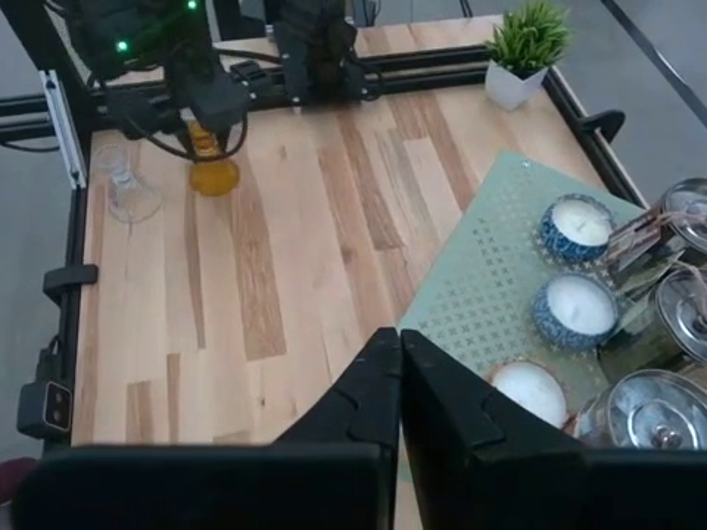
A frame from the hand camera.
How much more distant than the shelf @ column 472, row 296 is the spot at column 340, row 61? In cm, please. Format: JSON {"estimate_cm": 31.6}
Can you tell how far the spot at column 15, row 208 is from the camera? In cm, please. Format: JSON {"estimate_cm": 166.2}
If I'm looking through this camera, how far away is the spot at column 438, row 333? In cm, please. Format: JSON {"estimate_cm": 39.8}
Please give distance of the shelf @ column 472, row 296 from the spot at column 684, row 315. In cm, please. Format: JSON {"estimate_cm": 15.4}
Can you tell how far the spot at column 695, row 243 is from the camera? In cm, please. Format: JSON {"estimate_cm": 34.6}
